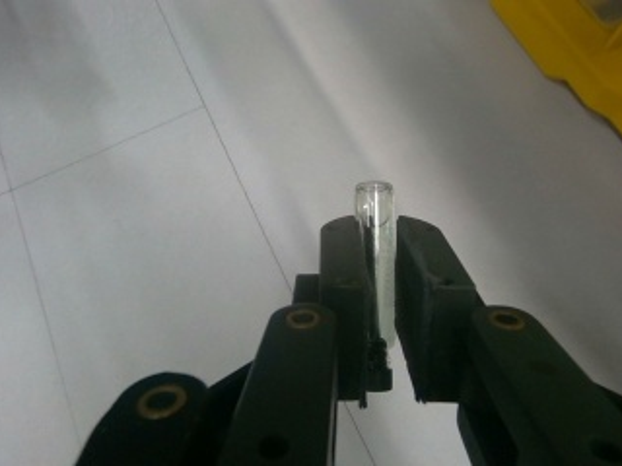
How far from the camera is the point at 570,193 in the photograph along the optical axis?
0.554 ft

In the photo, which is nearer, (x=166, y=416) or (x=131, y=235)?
(x=166, y=416)

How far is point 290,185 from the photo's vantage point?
18.2 centimetres

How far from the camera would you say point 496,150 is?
0.178m

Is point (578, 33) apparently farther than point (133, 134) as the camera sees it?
No

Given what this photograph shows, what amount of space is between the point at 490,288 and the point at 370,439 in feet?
0.237

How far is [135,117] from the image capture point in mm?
200

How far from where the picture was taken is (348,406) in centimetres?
15.2

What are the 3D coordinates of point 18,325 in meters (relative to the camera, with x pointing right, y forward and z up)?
(-0.115, 0.174, -0.037)

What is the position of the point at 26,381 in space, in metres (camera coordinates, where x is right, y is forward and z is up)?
(-0.108, 0.166, -0.057)

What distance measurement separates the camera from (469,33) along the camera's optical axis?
0.654ft

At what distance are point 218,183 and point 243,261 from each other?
0.037 m

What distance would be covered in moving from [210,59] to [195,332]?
13.0 centimetres

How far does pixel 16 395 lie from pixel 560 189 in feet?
0.752

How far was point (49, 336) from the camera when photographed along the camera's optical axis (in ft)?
0.561

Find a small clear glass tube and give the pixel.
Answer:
(376, 233)

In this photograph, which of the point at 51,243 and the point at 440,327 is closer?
the point at 440,327

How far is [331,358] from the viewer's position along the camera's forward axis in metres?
0.061
